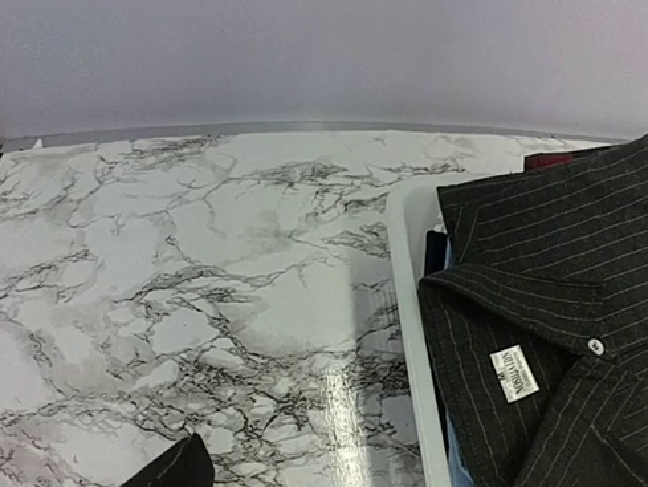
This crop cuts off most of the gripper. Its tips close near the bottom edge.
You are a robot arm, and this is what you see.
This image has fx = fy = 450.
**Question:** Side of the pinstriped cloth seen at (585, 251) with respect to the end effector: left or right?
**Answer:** right

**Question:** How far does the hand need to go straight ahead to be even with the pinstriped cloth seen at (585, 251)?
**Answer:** 19.5cm

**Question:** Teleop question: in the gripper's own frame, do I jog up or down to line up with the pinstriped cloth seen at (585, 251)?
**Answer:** down

